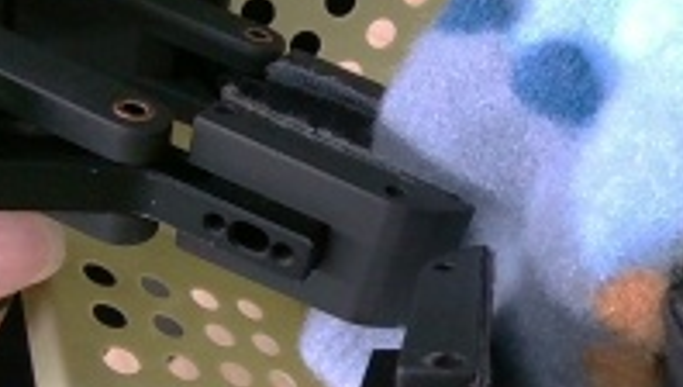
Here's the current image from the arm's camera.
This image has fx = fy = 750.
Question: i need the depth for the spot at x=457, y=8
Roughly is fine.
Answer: 5 in

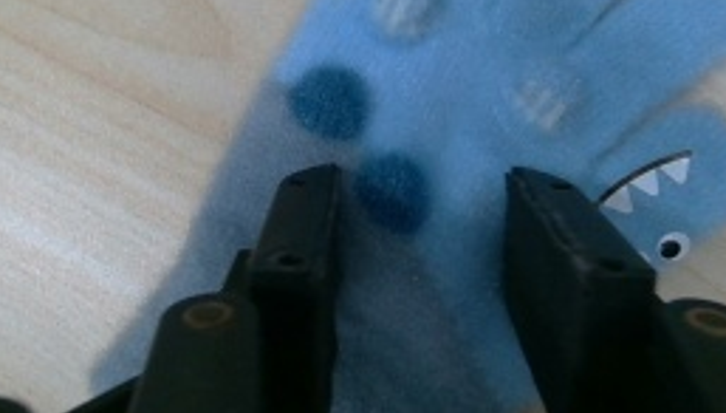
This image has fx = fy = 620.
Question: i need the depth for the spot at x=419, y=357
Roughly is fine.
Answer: 5 in

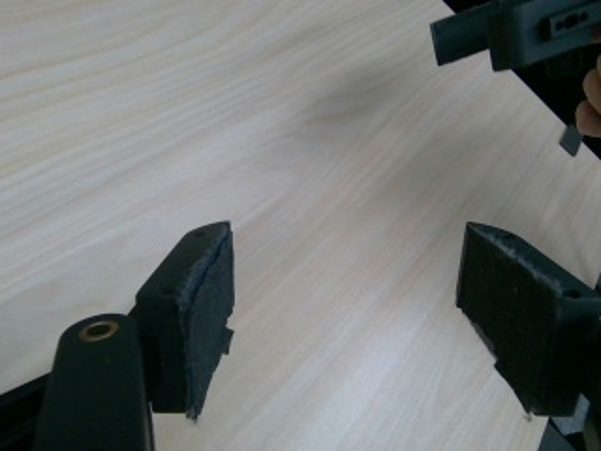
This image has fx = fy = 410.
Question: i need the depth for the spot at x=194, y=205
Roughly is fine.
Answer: 9 in

